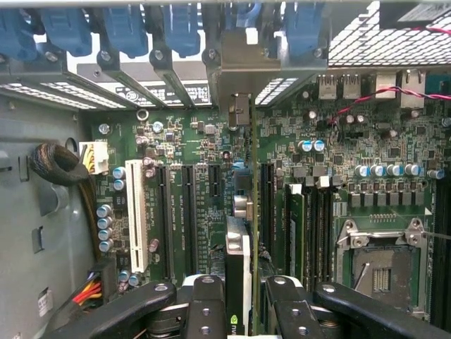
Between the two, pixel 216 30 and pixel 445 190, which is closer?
pixel 216 30

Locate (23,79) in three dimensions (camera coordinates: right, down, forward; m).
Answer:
(-0.082, -0.038, 0.112)

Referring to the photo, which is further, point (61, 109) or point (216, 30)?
point (61, 109)

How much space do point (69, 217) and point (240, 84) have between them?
15.3 cm

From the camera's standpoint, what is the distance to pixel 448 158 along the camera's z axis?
222 millimetres

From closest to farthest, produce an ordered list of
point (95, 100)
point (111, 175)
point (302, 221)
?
point (95, 100), point (302, 221), point (111, 175)

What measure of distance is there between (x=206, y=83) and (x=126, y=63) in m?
0.111

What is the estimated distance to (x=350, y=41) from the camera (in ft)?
0.447

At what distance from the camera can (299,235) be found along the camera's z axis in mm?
202

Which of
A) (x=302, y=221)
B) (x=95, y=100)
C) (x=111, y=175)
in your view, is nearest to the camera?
(x=95, y=100)

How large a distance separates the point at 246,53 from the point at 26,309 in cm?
17.5

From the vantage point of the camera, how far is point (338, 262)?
0.744 feet

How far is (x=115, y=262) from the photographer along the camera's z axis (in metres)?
0.220

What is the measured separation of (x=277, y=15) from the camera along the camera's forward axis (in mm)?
101

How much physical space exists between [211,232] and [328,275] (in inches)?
4.02

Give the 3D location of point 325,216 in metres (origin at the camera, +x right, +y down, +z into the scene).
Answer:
(0.081, 0.035, 0.221)

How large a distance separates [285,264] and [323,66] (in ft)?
0.543

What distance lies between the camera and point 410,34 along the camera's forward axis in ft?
0.417

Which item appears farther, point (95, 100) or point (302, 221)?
point (302, 221)

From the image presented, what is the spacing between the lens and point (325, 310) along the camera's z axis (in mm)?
92

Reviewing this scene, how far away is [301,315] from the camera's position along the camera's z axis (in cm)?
8.2

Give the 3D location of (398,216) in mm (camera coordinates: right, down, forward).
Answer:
(143, 36, 226)

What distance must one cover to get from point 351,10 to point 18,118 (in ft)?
0.551
